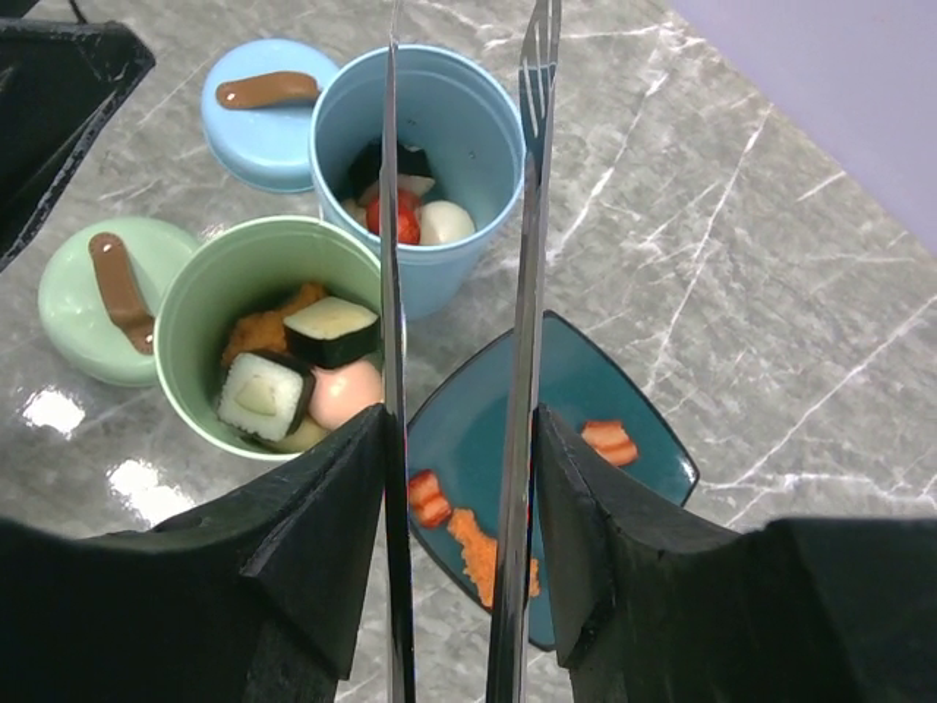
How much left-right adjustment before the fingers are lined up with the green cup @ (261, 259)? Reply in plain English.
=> I'd say 10.5 centimeters to the left.
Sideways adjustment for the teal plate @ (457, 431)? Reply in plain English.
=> For the teal plate @ (457, 431): 1.1 centimeters to the left.
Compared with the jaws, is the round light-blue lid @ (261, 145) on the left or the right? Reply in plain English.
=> From what I can see, left.
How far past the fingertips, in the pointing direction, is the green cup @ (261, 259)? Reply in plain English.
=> 13.6 centimeters in the pointing direction.
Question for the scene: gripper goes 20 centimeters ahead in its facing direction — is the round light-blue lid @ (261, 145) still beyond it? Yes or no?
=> yes
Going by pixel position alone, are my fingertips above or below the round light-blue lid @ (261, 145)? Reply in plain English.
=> The fingertips appear below the round light-blue lid @ (261, 145) in the picture.
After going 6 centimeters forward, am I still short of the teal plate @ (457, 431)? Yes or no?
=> yes
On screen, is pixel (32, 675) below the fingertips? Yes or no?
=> Yes.
